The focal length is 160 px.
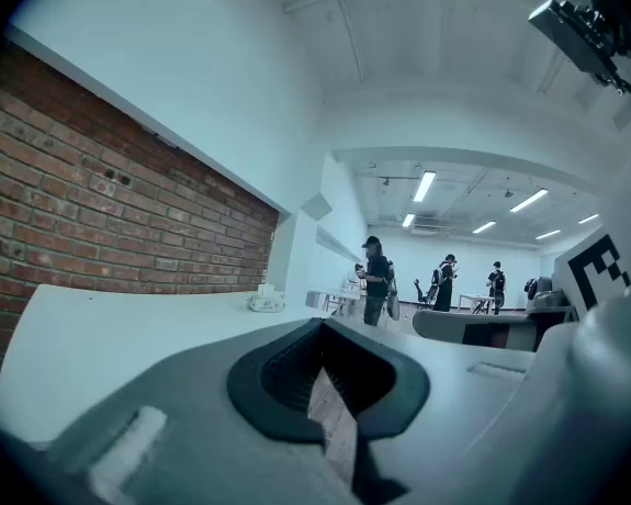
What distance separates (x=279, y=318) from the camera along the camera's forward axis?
27.82 inches

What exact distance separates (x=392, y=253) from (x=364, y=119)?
4405mm

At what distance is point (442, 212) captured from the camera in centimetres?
399.3

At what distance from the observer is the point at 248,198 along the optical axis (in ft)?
3.270

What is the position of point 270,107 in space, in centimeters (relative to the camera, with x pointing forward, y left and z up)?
(80.6, 28.8, 91.2)

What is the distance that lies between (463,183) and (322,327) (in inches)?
163.35

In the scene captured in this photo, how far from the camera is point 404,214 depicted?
4.477 m

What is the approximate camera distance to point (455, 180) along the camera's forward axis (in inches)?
99.89

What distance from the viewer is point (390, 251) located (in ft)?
16.371

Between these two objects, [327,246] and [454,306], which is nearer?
[327,246]

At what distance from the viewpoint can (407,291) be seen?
4.695 metres

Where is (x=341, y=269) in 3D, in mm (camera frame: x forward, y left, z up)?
(3729, -598, -391)

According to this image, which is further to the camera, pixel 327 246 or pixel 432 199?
pixel 432 199

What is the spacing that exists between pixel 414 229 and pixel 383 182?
2563mm

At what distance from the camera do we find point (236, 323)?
21.96 inches

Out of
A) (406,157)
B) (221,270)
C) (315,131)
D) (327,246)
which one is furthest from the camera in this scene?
(327,246)

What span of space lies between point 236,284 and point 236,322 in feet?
1.597

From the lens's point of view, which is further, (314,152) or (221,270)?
(314,152)

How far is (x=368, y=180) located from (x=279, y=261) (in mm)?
2871

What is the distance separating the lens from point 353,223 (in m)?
3.416

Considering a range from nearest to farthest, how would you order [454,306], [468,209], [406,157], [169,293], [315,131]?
[169,293] → [406,157] → [315,131] → [468,209] → [454,306]

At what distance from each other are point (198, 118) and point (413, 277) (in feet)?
18.509

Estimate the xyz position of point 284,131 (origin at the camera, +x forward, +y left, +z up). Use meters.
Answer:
(0.992, 0.221, 0.857)
